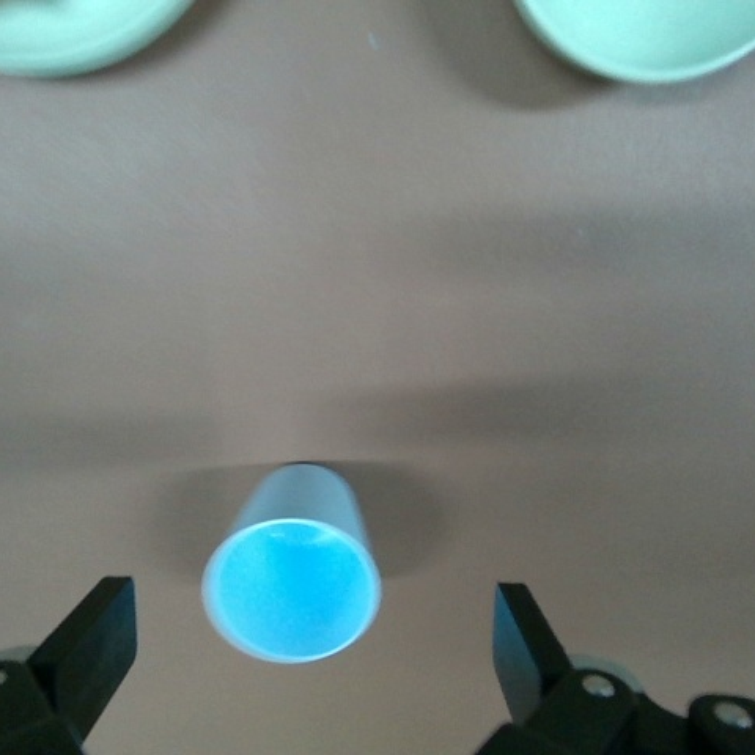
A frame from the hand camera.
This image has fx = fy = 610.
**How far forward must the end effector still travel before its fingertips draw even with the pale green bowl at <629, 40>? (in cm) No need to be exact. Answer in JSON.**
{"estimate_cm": 12}

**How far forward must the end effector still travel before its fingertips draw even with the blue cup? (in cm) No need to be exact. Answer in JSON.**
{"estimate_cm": 17}

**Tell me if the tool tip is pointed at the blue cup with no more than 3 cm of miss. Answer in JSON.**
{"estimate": false}

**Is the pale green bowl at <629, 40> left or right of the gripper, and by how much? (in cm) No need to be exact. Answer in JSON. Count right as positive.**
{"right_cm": 13}

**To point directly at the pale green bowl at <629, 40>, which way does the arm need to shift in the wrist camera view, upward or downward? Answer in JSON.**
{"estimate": "up"}

